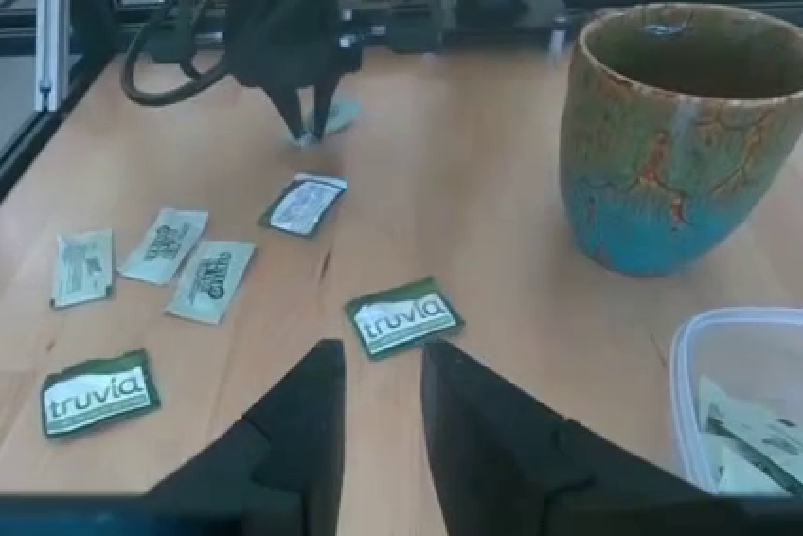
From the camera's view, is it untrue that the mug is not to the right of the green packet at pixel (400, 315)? Yes.
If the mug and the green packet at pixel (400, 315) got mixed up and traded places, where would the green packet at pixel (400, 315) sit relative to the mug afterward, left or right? Right.
